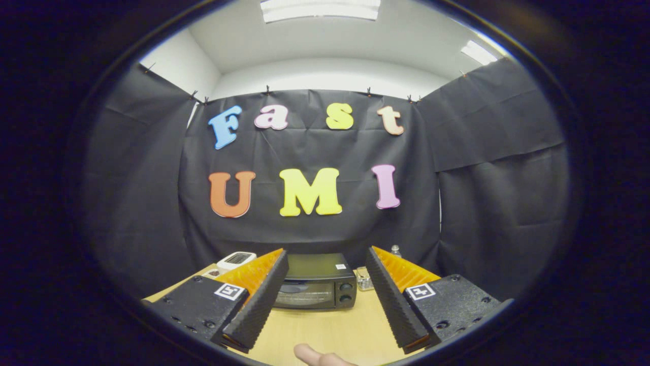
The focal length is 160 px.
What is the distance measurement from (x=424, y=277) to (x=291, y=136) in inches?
40.49

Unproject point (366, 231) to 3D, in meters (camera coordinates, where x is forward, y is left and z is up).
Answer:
(0.868, -0.208, -0.293)

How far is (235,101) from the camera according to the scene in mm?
962

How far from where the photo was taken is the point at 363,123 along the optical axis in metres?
1.065

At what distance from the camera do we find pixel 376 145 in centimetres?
101.9

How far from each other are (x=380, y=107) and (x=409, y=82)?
0.700 m

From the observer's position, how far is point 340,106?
1077mm

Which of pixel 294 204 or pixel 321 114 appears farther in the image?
pixel 321 114

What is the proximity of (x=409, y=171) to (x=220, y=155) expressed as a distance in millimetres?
1233

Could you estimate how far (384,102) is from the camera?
44.50 inches

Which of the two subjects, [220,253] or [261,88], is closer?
[220,253]

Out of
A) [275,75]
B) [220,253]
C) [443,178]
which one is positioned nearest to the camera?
[220,253]

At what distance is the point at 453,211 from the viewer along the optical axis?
808 mm

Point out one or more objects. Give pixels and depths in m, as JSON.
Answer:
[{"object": "toaster oven", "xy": [316, 288], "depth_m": 0.376}]

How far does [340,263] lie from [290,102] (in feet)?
3.860

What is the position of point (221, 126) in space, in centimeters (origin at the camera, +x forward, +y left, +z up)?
(89.7, 77.2, 48.1)

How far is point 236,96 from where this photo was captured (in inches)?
38.29

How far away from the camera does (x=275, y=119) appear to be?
977 millimetres
